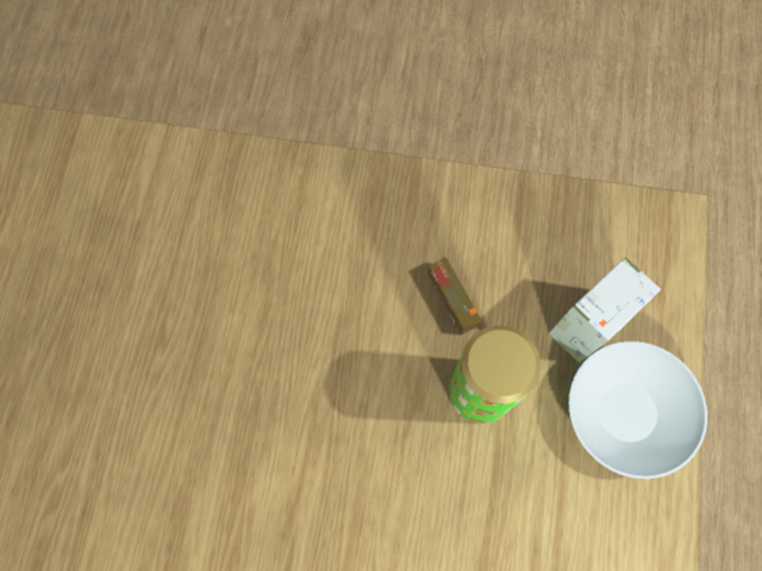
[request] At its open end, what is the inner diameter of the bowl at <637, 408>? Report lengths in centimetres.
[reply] 10.5
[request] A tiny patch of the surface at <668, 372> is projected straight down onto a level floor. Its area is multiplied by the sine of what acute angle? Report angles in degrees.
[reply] 46
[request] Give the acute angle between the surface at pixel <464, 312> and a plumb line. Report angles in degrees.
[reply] 90
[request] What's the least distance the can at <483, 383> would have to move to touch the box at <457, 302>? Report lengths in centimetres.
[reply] 2.5
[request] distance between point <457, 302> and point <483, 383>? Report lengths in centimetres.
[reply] 14.1
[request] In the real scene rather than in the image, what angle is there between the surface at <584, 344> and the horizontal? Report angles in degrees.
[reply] 90
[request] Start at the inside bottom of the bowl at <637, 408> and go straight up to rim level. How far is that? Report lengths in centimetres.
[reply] 2.6
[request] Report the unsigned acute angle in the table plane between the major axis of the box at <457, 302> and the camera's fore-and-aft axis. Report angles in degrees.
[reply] 22
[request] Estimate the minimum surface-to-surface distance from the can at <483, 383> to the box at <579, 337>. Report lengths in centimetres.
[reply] 5.3
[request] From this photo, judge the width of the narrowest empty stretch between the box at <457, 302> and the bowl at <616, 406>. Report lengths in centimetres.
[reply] 8.8
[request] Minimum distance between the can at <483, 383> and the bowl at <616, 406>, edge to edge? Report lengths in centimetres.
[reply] 4.2
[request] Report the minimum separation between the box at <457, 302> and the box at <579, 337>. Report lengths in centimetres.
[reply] 6.0
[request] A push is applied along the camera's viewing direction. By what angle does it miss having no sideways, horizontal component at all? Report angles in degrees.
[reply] 17
